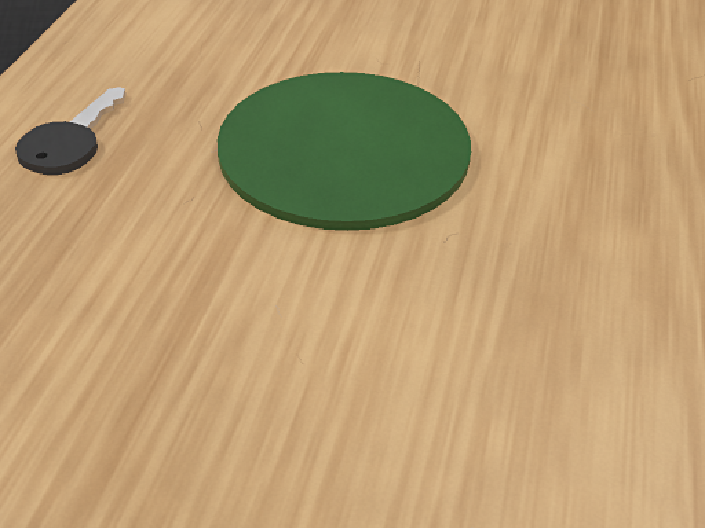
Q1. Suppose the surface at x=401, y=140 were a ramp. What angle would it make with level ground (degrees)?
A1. 0

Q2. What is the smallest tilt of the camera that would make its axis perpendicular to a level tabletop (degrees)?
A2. 47

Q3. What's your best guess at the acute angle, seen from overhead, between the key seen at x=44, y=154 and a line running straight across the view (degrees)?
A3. 66

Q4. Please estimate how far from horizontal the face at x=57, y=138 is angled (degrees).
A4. 0

